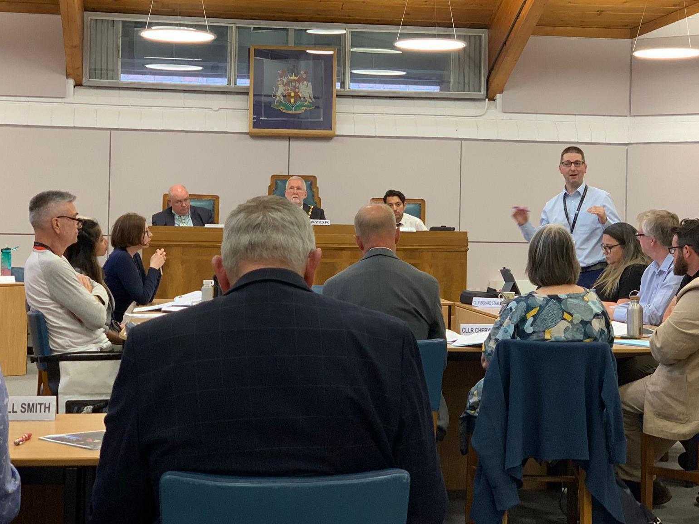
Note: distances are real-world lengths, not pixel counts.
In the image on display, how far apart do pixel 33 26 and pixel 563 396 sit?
327 inches

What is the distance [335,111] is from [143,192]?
2.33 m

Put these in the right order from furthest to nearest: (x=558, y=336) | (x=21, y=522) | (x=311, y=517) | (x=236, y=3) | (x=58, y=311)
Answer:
1. (x=236, y=3)
2. (x=58, y=311)
3. (x=558, y=336)
4. (x=21, y=522)
5. (x=311, y=517)

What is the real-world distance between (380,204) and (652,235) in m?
1.57

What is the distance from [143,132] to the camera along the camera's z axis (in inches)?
367

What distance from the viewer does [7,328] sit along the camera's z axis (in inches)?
282

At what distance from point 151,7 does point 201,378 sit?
337 inches

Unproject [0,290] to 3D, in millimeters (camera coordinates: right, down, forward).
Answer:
(-2945, 240, 7131)

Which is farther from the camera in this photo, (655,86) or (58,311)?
(655,86)

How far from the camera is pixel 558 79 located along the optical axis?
373 inches

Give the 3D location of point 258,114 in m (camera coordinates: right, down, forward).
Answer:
(-1.01, -1.64, 9.25)

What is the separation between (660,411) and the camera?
327 centimetres

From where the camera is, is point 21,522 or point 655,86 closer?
point 21,522

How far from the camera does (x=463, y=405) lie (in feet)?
13.6

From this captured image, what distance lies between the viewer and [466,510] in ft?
11.5

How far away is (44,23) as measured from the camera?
366 inches

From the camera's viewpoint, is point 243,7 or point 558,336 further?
point 243,7

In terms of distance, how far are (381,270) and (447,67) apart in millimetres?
6500

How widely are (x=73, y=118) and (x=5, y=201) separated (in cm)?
116

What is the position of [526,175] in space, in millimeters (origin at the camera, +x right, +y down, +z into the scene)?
(2042, -994, 9414)

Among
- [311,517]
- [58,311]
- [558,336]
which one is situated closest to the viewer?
[311,517]

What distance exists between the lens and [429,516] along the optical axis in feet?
4.98

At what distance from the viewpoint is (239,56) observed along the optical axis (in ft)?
30.5
